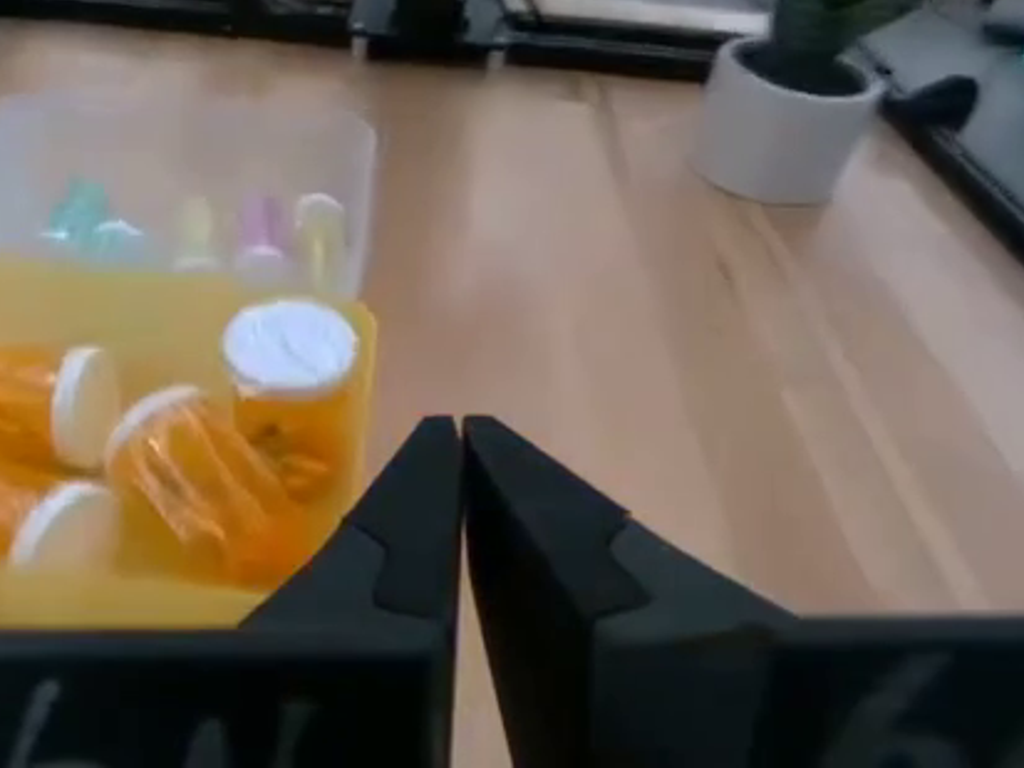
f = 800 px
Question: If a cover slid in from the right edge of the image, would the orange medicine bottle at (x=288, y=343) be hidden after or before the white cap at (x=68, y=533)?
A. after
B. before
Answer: B

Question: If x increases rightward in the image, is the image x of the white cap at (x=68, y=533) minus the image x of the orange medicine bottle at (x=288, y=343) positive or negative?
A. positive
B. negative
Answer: B

